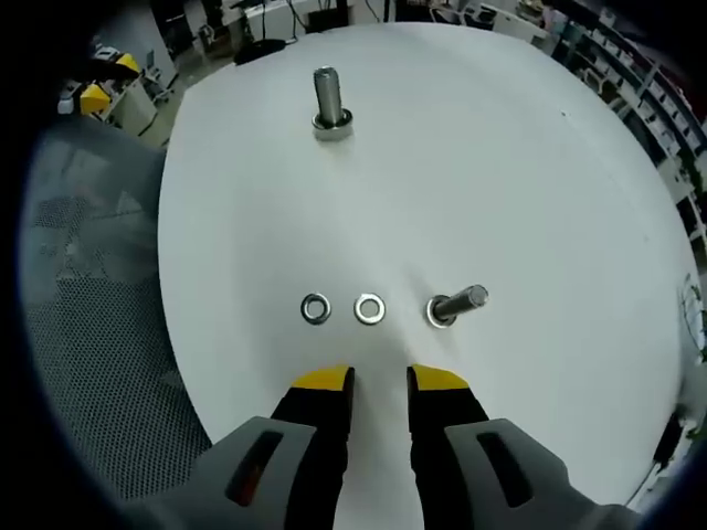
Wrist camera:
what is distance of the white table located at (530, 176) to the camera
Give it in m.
0.178 m from the camera.

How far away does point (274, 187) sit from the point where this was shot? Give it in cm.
Somewhere near 17.1 cm.

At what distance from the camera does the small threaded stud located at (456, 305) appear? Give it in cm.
Its depth is about 10.0 cm.

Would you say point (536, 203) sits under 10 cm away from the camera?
no

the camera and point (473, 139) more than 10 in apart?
no

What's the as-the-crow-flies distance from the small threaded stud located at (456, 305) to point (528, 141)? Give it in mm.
Looks like 233 mm.

